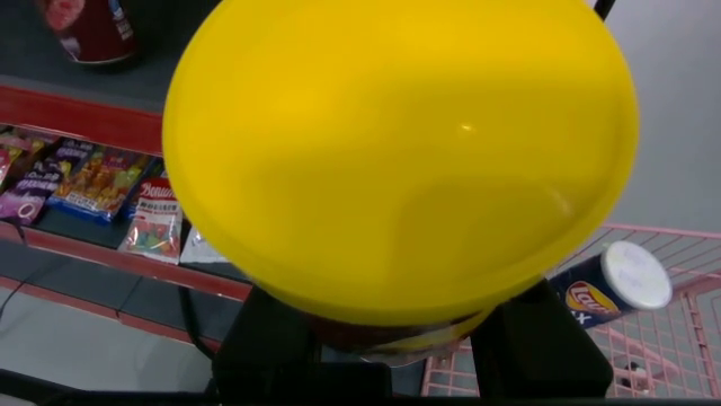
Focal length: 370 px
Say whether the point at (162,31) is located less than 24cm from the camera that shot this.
no
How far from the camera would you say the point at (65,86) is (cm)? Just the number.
34.3
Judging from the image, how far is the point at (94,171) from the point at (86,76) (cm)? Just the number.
53.7
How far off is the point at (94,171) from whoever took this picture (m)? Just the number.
0.790
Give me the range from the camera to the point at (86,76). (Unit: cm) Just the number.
35.2
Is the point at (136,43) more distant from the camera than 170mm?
yes
